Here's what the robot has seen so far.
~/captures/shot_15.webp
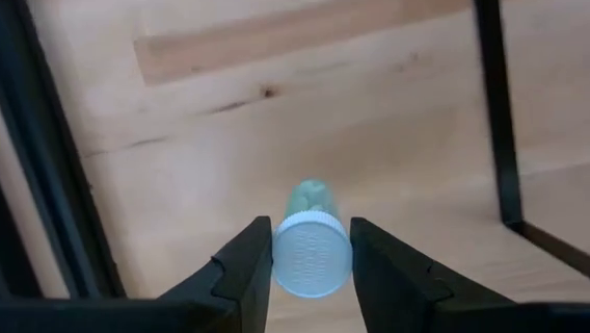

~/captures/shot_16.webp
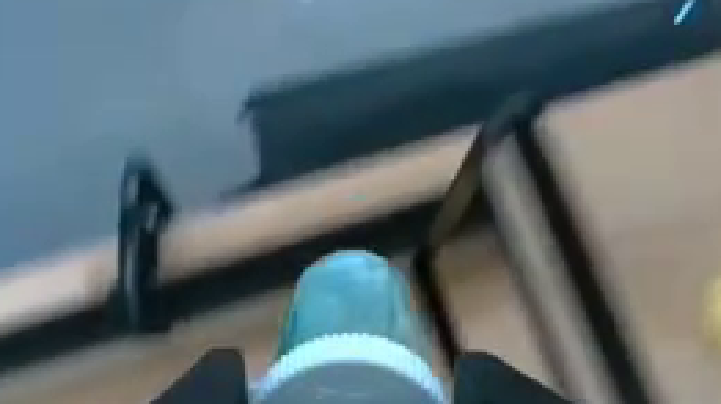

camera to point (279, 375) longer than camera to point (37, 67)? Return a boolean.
false
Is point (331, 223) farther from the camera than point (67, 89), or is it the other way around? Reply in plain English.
Point (67, 89) is farther.
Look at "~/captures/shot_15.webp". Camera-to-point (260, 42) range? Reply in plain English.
About 0.175 m from the camera.
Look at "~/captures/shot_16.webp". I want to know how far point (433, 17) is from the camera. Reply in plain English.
Point (433, 17) sits about 1.381 m away.
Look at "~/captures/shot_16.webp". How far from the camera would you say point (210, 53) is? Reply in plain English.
About 1.354 m.
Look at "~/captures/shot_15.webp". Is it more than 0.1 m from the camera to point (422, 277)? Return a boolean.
false
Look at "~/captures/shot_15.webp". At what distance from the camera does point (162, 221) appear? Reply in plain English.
Roughly 0.195 m.
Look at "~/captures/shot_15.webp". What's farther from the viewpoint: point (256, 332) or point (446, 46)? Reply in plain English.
Point (446, 46), by depth.
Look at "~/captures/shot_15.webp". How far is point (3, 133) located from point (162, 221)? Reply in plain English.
It comes to 0.103 m.
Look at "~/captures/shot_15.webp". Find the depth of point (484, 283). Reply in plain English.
Close to 0.191 m.
